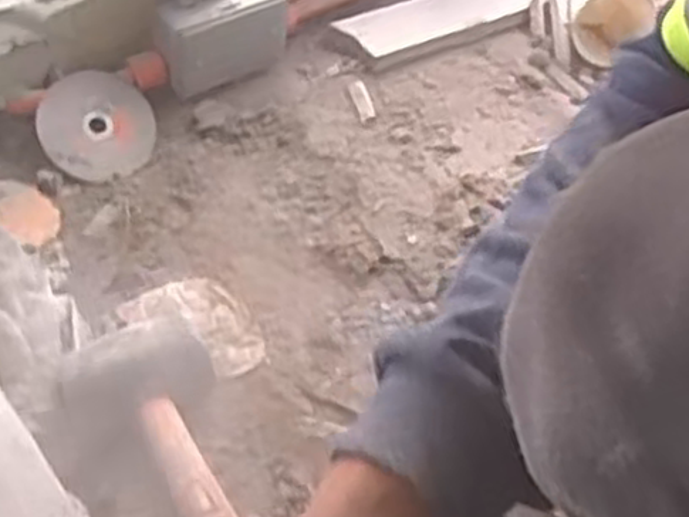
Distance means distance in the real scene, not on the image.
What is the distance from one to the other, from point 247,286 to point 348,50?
1.029ft

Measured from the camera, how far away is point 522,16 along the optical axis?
1.03 m

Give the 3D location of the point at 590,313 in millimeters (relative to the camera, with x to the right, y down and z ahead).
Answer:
(52, 11, 220)

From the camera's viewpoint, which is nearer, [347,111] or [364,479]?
[364,479]

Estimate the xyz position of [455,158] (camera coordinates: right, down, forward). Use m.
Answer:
(0.097, -0.089, 0.890)

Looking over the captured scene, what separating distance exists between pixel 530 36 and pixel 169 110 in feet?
1.24

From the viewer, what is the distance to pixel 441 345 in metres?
0.33

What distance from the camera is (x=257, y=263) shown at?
31.37 inches

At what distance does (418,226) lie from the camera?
833mm

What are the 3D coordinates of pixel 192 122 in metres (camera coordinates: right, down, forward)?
(-0.138, -0.123, 0.890)

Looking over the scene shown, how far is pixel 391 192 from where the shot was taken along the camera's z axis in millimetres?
856

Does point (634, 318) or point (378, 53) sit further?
point (378, 53)

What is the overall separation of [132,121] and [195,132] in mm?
57

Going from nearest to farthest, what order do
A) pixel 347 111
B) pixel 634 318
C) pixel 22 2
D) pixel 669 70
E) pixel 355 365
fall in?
pixel 634 318
pixel 669 70
pixel 355 365
pixel 22 2
pixel 347 111

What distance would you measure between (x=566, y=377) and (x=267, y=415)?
1.586 feet

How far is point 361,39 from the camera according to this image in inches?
38.49

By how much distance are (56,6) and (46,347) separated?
1.066 ft

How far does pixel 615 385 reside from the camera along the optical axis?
0.21 metres

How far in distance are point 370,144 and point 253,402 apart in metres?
0.30

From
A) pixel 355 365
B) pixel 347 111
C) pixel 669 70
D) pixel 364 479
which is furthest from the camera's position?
pixel 347 111

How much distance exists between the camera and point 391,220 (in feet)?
2.75

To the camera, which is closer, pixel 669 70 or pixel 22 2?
pixel 669 70

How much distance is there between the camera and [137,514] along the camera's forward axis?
1.949 ft
